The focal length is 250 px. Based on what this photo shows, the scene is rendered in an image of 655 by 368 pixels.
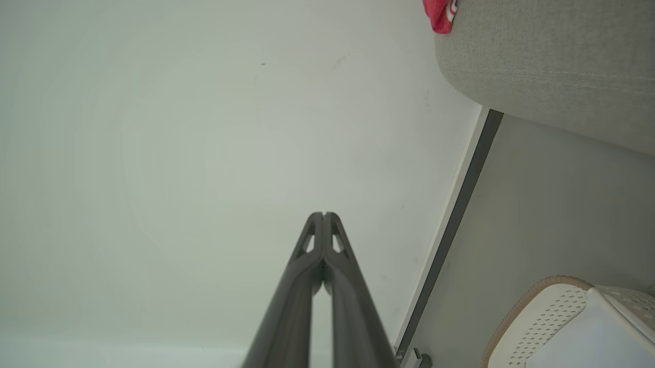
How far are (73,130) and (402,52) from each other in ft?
2.578

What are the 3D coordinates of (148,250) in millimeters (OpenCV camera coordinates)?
(-540, 141, 747)

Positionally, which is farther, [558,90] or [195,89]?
[195,89]

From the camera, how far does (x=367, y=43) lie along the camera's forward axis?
1.761 feet

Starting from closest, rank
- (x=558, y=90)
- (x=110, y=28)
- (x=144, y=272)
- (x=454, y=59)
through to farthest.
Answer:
(x=558, y=90) → (x=454, y=59) → (x=110, y=28) → (x=144, y=272)

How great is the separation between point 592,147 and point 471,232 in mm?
365

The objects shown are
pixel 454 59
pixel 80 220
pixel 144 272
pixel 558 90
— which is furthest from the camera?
pixel 144 272

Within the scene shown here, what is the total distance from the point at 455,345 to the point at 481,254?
31.5 centimetres

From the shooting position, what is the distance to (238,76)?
1.806ft

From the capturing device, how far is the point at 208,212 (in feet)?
2.315

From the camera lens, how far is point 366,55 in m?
0.548

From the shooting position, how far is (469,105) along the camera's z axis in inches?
24.23

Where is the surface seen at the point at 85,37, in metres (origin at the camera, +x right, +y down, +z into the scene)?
(-0.499, -0.345, 0.486)

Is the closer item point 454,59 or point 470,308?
point 454,59

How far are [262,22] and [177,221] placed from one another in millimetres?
553

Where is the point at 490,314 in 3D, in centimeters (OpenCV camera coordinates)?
(42.5, 28.9, 64.2)

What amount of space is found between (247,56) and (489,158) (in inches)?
25.89

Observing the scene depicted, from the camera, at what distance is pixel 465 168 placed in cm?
68.7

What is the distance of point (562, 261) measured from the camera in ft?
1.535

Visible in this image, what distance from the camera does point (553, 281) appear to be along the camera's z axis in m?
0.344

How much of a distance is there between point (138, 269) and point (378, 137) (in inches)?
32.64

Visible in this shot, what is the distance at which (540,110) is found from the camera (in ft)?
0.749

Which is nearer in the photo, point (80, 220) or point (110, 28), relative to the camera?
point (110, 28)
